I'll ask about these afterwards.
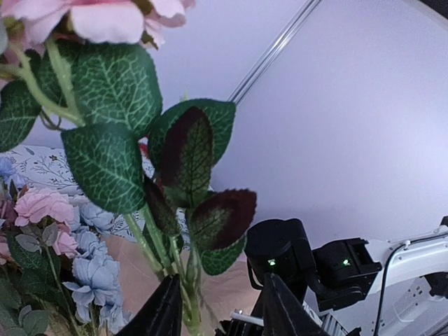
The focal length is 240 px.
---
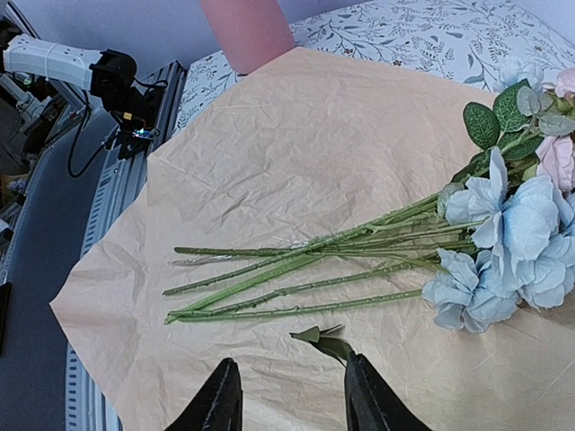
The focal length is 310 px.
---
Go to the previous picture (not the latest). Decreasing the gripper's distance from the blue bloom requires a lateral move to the left.
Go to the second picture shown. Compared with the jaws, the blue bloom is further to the right in the image.
